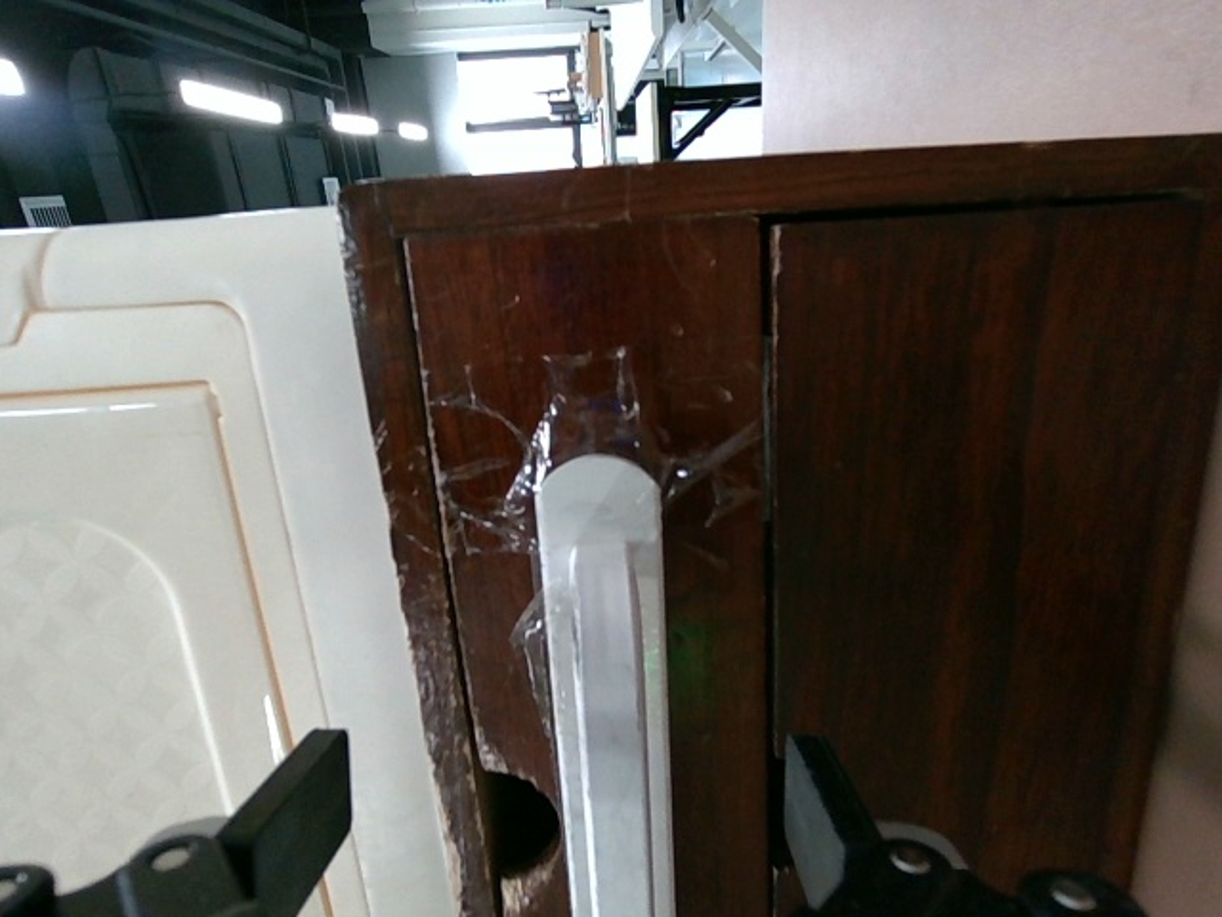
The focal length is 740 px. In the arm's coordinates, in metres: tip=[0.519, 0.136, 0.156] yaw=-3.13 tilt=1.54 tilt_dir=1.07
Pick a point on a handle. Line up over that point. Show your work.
Handle: at (606, 688)
Spot straight below the gripper: (592, 704)
Error right in the image ~ -0.003 m
Error up in the image ~ 0.005 m
Image right, in the arm's axes = (cos(yaw), sin(yaw)) = (cos(-3.13), sin(-3.13)) = (-1.000, -0.012)
Image up, in the arm's axes = (-sin(yaw), cos(yaw)) = (0.012, -1.000)
Move = error right * image right + error up * image up = -0.003 * (-1.000, -0.012) + 0.005 * (0.012, -1.000) = (0.003, -0.005) m
Target = tip + move = (0.519, 0.136) + (0.003, -0.005) = (0.522, 0.131) m
Distance to move = sqrt(0.003**2 + (-0.005)**2) = 0.006 m
Lined up already (within 0.02 m)? 0.006 < 0.02, so yes
